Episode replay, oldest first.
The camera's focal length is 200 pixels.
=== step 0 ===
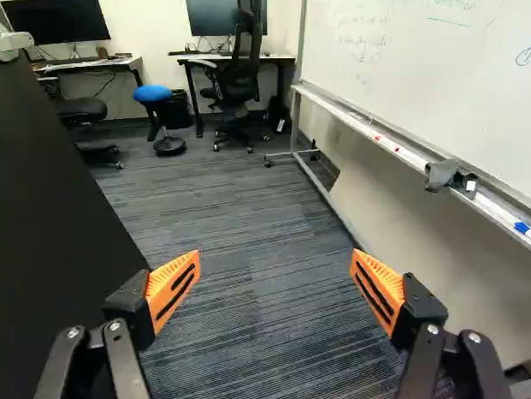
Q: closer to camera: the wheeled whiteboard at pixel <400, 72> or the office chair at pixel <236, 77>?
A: wheeled whiteboard
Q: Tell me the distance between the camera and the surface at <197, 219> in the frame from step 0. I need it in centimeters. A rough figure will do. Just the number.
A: 142
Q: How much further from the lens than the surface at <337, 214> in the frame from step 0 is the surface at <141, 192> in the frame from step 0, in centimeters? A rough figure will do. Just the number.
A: 36
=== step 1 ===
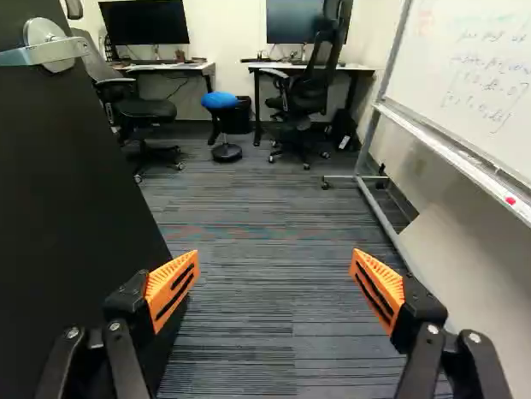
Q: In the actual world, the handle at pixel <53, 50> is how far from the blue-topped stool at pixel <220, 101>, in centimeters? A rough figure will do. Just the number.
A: 157
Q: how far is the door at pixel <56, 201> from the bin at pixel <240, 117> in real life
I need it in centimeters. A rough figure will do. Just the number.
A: 249
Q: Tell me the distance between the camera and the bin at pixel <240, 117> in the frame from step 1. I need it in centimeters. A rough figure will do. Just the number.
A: 262
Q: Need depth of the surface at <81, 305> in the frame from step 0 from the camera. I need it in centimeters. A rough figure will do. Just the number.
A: 54
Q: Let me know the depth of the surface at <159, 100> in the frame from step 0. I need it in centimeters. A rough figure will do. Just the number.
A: 184
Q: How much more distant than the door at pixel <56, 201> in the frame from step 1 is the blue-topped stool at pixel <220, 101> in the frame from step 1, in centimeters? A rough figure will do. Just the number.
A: 142
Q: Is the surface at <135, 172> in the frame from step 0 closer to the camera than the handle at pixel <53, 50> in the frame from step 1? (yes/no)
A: no
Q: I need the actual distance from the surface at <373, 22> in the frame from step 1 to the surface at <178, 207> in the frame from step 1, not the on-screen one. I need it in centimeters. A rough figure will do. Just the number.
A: 258
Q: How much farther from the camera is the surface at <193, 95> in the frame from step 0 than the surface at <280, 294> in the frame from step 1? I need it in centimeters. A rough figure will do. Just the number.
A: 156
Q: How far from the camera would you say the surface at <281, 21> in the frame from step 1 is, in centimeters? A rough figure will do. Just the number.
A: 201
